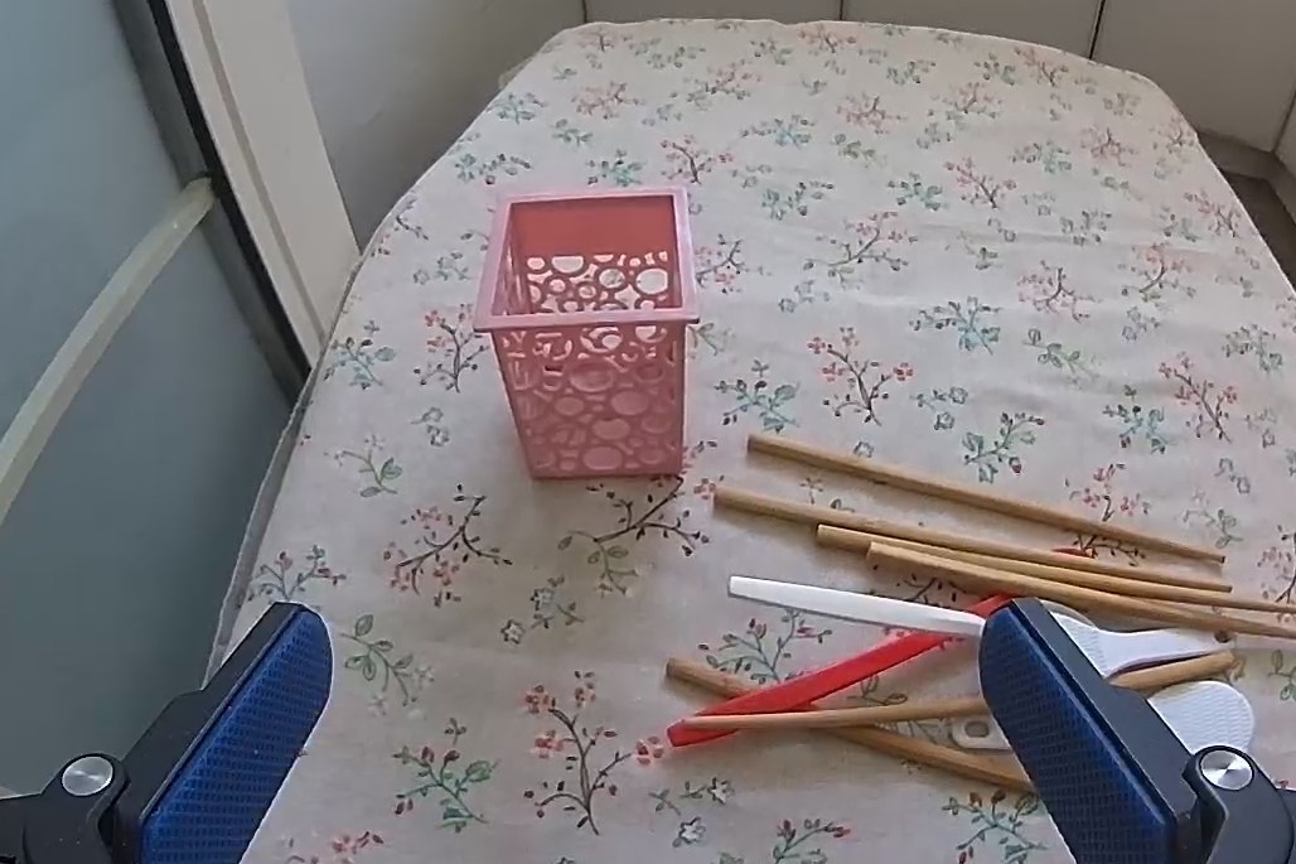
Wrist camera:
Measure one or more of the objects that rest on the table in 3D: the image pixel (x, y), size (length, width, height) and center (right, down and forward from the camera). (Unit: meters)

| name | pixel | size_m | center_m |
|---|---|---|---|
| pink plastic basket | [639, 449] | [0.079, 0.078, 0.100] | [-0.021, -0.036, 0.325] |

